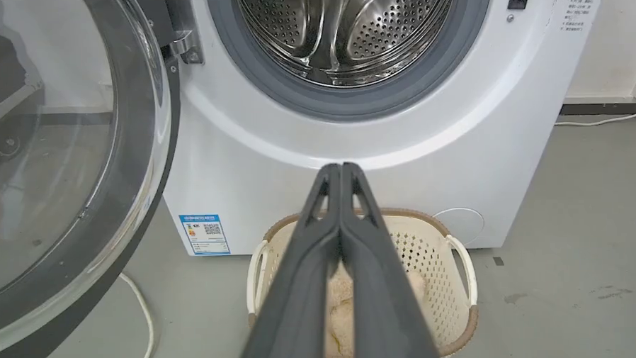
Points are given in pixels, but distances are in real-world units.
distance between the spot at (201, 84) and the spot at (627, 205):
0.94 metres
the spot at (201, 84) depth value:
0.47 metres
Euclidean distance the spot at (175, 186) to the spot at (575, 242):
0.78 metres
the spot at (348, 117) depth value:
0.50 metres
the spot at (376, 155) depth from viewpoint:
0.53 metres
depth reading for the spot at (627, 205):
0.73 metres
the spot at (175, 186) range from camera:
0.57 metres
